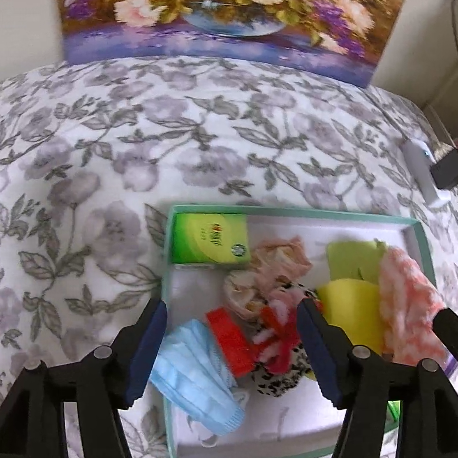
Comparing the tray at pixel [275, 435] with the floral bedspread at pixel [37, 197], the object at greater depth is the floral bedspread.
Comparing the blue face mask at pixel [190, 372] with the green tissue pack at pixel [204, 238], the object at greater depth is the green tissue pack.
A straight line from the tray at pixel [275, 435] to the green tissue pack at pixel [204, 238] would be 19.4 centimeters long.
